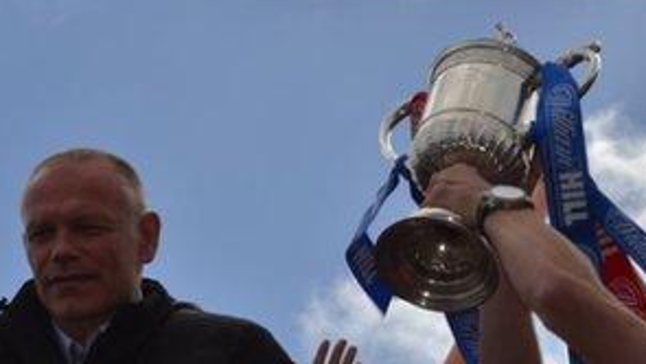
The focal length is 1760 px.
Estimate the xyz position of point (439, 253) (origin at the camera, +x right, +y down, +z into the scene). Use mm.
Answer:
(198, 122, 3017)

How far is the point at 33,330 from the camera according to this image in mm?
3388

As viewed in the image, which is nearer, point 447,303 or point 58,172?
point 447,303

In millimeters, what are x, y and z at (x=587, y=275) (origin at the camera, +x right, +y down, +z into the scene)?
(425, 150, 2846)

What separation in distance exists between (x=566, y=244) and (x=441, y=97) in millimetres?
602

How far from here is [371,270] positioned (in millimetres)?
3222

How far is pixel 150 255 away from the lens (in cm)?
376

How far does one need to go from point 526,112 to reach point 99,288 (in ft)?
2.95

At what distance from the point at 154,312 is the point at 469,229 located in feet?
2.44

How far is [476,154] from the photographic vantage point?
128 inches

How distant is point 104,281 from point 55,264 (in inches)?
4.0

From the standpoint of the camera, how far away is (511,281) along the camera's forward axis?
118 inches

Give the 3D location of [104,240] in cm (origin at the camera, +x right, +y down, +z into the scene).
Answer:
(-44, 12, 353)

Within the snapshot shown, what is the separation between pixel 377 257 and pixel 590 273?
0.37 metres

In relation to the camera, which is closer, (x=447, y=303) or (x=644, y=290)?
(x=447, y=303)

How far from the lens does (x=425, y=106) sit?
11.4ft

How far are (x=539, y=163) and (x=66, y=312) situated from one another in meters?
0.96

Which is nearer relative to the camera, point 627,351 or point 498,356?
point 627,351

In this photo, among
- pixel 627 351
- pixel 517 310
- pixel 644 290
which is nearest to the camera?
pixel 627 351

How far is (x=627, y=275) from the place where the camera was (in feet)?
12.7

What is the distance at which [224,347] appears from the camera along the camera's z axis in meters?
3.31

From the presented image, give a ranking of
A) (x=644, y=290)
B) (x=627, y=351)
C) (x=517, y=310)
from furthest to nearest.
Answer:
(x=644, y=290)
(x=517, y=310)
(x=627, y=351)

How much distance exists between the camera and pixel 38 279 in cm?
350
